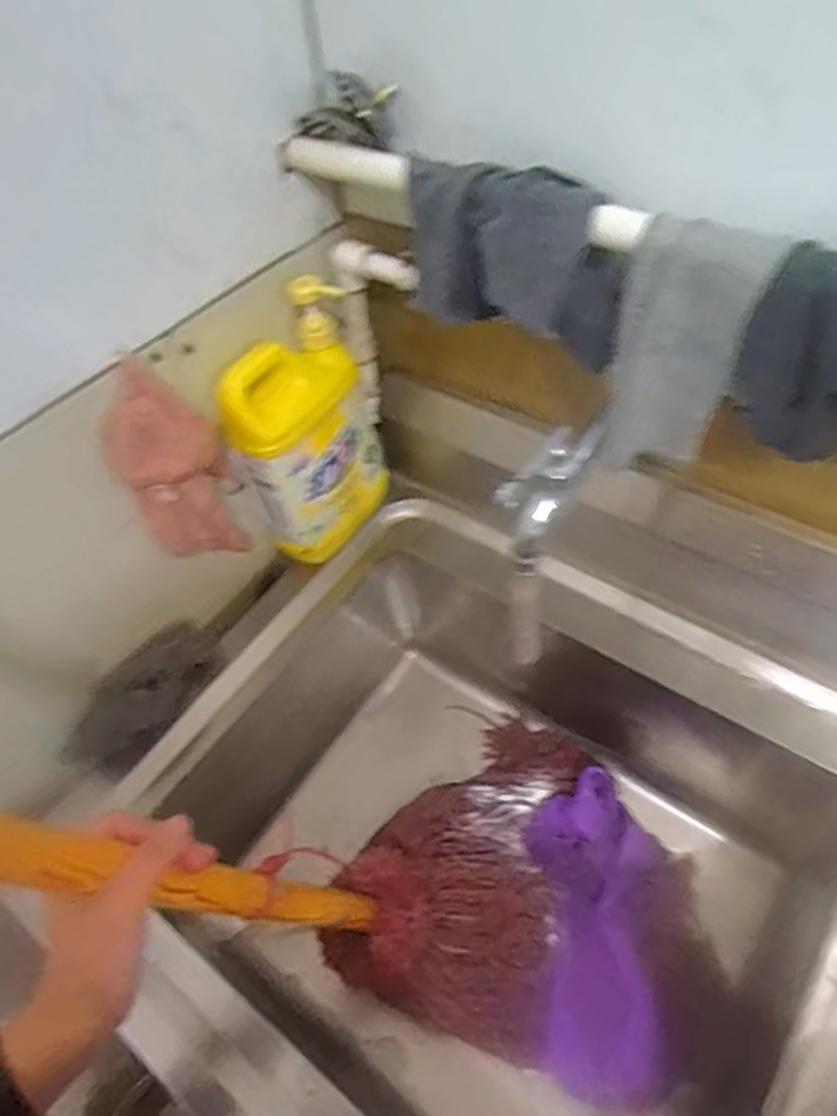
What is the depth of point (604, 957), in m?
0.647
